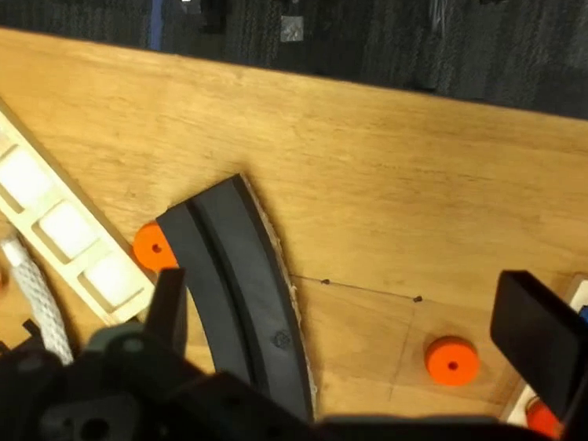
Operator: Distance of the spot at pixel (306, 280) from the lens? I need it in centimeters. Tell me briefly.
Robot: It's about 43.8 centimetres away.
Operator: In the actual world, the spot at pixel (314, 87) is how far from the pale tray at pixel (44, 206)? I need it in centimeters. Tell me briefly.
Robot: ~21.7 centimetres
Operator: How much deeper does the spot at pixel (394, 67) sit in the image than the pale tray at pixel (44, 206)? I need it in centimeters. Tell me briefly.
Robot: Around 73.8 centimetres deeper.
Operator: How far off is the spot at pixel (520, 386) from whoever took this picture? I need it in centimeters. Tell me briefly.
Robot: Approximately 45.9 centimetres.
Operator: Along the viewing direction, how far away is the spot at pixel (314, 87)? I need it in centimeters. Tell me briefly.
Robot: Roughly 38.9 centimetres from the viewpoint.
